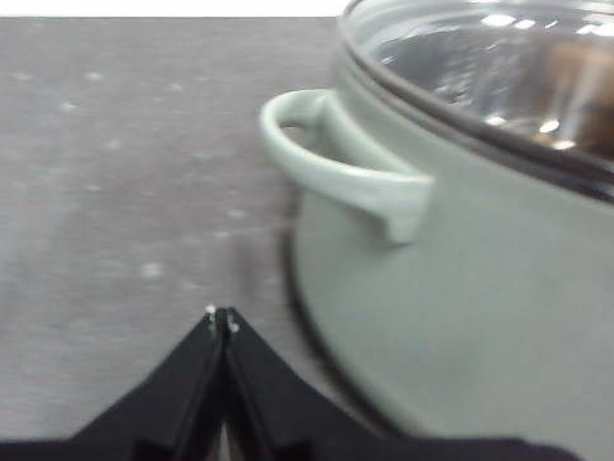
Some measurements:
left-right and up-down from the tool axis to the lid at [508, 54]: Right 15.5cm and up 4.0cm
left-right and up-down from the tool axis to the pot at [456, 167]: Right 6.8cm and up 2.4cm
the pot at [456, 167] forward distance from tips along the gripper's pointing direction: 4.9cm
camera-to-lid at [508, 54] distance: 31.7cm
